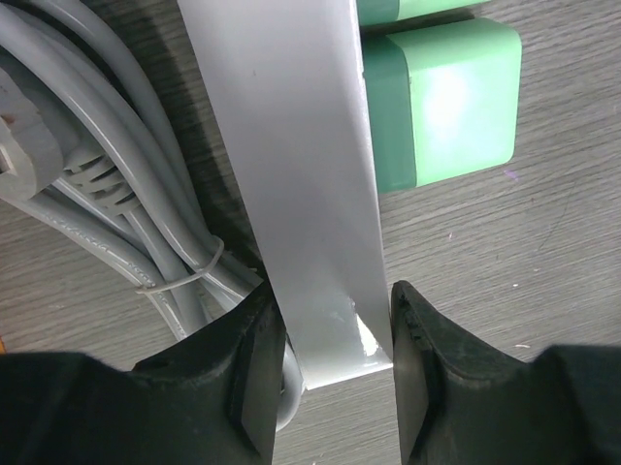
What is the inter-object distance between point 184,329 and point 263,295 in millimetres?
42

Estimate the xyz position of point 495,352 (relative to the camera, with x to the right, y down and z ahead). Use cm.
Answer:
(3.5, 2.3, 7.7)

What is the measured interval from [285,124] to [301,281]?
43 millimetres

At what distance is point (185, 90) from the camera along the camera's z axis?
12.7 centimetres

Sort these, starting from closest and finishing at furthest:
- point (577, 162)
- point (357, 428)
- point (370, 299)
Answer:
point (370, 299)
point (577, 162)
point (357, 428)

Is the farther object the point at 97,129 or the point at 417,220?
the point at 417,220

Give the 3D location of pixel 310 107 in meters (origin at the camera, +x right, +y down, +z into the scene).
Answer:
(0.000, -0.026, 0.087)

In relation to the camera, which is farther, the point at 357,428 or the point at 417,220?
the point at 357,428

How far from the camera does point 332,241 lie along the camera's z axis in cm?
10.7

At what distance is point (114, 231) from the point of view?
131mm

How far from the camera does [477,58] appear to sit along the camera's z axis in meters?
0.102

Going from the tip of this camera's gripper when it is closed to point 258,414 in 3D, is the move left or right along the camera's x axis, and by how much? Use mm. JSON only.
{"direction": "left", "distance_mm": 21}

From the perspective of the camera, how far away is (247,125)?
0.088 meters

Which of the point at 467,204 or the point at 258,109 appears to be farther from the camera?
the point at 467,204

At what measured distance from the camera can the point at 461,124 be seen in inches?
4.33

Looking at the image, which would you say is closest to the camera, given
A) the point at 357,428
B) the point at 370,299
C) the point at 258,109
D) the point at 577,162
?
the point at 258,109

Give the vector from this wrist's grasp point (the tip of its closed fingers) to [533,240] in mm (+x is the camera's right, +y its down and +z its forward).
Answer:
(89, -15, 29)

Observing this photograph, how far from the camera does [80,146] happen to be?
0.109m

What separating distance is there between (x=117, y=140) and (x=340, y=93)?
0.190 feet

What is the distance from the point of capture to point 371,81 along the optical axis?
10.4 centimetres

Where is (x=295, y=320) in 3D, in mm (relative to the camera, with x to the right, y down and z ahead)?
(-4, 25, 121)

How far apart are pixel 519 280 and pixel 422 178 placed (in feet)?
0.351

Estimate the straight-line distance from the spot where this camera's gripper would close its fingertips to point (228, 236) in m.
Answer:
0.044

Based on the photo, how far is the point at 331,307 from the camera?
0.391 ft

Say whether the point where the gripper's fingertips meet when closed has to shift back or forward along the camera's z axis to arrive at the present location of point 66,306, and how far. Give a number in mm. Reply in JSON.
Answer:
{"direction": "forward", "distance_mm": 21}

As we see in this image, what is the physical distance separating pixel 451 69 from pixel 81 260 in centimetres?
14.1
